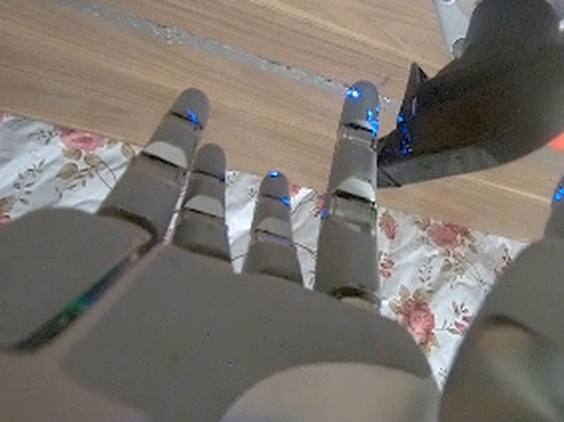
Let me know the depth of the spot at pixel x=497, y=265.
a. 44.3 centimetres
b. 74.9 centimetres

b

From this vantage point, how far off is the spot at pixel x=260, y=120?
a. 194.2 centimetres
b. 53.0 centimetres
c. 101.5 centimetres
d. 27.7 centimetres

b

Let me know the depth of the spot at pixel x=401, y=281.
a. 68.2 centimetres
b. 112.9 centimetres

a

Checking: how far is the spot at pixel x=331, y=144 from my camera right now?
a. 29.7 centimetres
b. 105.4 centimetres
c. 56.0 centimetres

c

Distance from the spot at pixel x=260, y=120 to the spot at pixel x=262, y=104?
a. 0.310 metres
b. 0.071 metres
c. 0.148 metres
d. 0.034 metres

d

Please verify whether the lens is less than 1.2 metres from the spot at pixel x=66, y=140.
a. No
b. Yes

b

